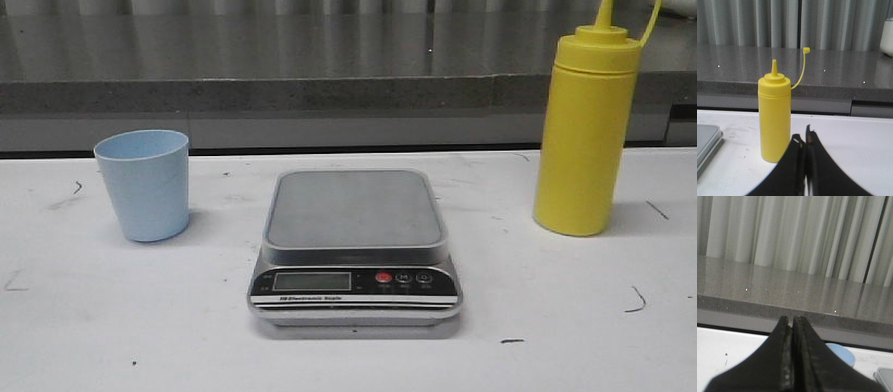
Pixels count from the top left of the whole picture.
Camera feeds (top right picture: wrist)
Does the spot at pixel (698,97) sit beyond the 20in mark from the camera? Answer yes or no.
Yes.
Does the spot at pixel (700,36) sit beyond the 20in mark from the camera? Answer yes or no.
Yes.
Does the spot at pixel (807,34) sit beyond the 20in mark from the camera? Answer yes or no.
Yes.
